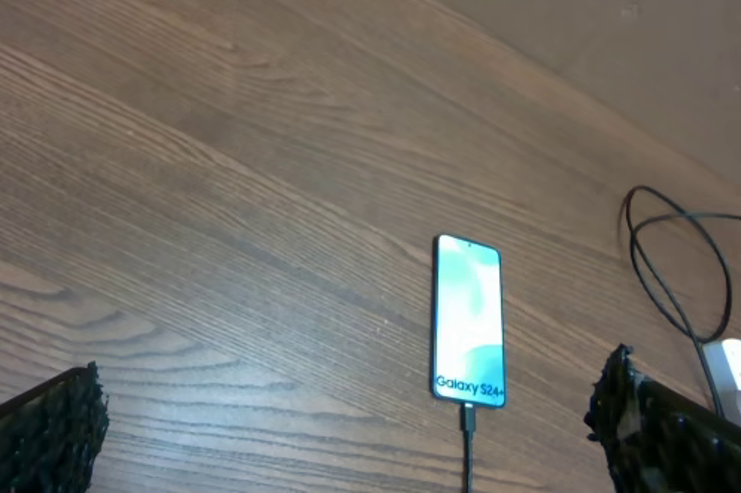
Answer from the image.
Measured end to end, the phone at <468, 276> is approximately 15.3 centimetres.
